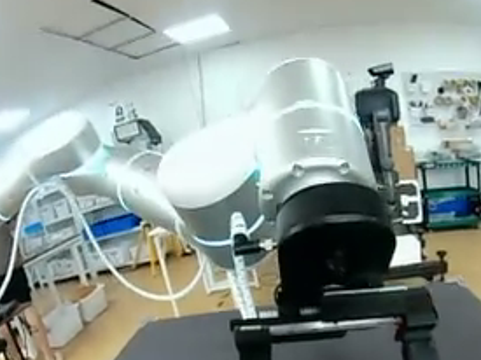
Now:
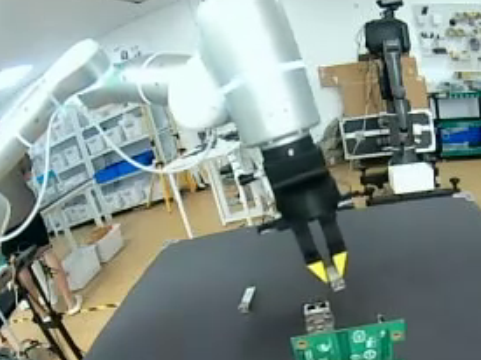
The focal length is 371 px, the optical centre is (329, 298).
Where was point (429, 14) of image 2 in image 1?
[418, 83]
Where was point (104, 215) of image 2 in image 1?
[89, 273]
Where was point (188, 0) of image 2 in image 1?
[184, 61]
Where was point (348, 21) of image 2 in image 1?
[339, 89]
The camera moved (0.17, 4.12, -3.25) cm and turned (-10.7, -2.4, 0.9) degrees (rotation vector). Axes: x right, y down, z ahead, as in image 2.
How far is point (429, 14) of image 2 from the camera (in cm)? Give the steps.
In image 1: (418, 83)
Lens distortion: too large to triangulate
Estimated depth ≈ 305.6 cm
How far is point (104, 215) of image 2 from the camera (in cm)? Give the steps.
In image 1: (89, 273)
Lens distortion: too large to triangulate
Estimated depth ≈ 395.2 cm
